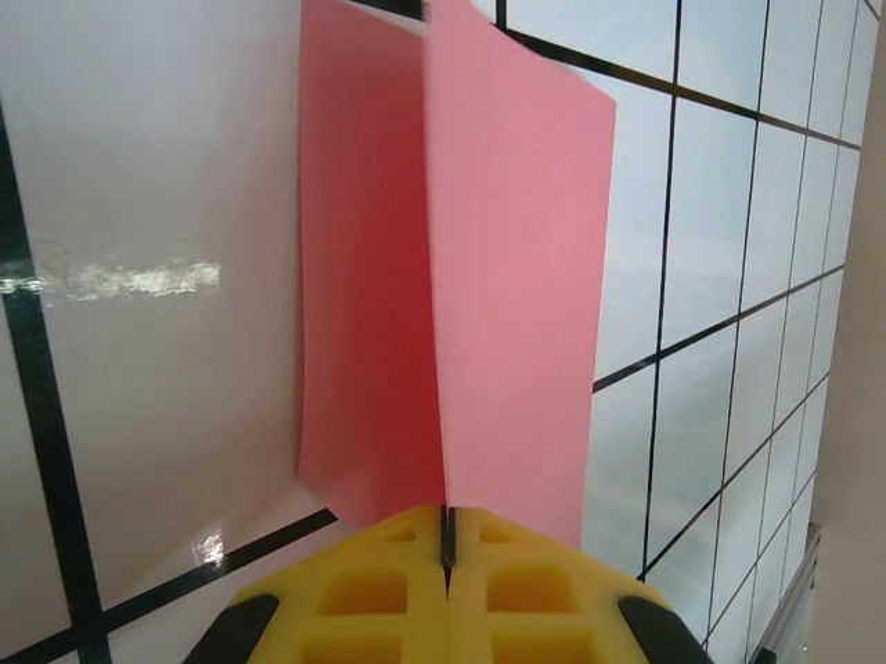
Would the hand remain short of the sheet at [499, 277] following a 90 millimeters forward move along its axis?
no

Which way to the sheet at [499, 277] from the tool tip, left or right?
Right.

